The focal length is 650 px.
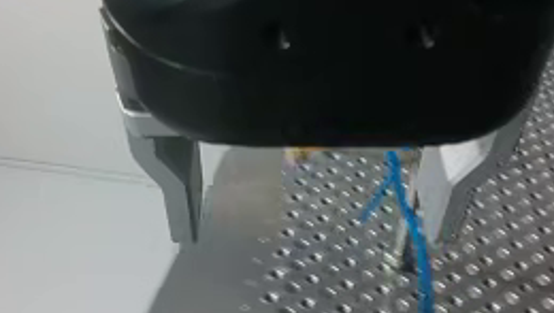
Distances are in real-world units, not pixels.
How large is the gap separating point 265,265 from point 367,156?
0.500 feet

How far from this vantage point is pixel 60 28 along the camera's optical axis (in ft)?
4.91

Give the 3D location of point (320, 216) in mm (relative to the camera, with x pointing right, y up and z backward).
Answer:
(29, -39, -423)

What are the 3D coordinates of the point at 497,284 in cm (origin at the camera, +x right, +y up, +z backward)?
(12.7, -7.4, -37.4)

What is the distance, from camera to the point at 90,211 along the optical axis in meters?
1.59

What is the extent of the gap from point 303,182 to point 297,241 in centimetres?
6.9

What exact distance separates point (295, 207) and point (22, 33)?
50.62 inches

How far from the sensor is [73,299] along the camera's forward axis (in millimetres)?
1331

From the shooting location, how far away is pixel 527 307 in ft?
1.18

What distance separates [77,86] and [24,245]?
0.40 metres

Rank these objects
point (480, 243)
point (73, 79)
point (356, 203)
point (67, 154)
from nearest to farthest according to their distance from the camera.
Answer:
point (480, 243) < point (356, 203) < point (73, 79) < point (67, 154)

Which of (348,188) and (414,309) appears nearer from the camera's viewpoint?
(414,309)

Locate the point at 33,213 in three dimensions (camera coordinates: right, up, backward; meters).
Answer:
(-0.597, -0.141, -1.570)

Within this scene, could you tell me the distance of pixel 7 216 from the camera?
61.36 inches

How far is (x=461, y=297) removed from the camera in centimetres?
36.2

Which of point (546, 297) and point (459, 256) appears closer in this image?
point (546, 297)

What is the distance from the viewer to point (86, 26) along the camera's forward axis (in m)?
1.49

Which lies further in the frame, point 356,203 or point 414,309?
point 356,203

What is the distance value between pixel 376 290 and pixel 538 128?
0.26 m

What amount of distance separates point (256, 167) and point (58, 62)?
1.21 m

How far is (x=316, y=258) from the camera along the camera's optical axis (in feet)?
1.28

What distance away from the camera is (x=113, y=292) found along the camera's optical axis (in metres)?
1.35

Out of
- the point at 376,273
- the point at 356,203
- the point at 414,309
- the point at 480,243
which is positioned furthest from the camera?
the point at 356,203
